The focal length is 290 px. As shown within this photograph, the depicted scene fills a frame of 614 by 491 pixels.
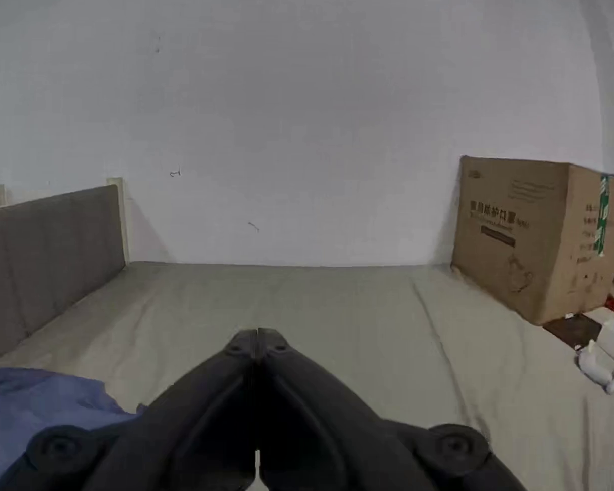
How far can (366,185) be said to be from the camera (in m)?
1.15

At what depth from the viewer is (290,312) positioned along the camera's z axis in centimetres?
82.8

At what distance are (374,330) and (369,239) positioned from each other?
0.53 m

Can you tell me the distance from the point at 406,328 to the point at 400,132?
2.536 ft

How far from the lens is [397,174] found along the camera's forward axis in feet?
3.76

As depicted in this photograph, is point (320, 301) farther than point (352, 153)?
No

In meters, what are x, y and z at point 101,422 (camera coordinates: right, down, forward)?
(-0.338, 0.330, 0.354)

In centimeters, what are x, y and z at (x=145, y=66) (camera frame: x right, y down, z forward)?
(-64.8, -74.4, 89.1)

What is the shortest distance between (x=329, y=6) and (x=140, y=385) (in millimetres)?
1417

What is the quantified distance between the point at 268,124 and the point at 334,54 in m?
0.40

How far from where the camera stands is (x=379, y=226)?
1200 millimetres

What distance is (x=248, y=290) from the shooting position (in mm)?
949

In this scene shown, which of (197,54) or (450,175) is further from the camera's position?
(450,175)

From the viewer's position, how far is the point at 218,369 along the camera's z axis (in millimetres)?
84

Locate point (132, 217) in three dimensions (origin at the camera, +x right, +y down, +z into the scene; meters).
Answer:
(-0.753, -0.112, 1.076)

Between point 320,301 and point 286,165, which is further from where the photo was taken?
point 286,165

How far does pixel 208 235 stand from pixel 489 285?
1.15 metres

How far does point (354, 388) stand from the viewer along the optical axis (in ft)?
1.77

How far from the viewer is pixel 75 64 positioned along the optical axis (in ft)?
2.69

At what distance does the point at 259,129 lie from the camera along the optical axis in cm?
103.9

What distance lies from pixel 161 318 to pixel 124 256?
1.716 feet
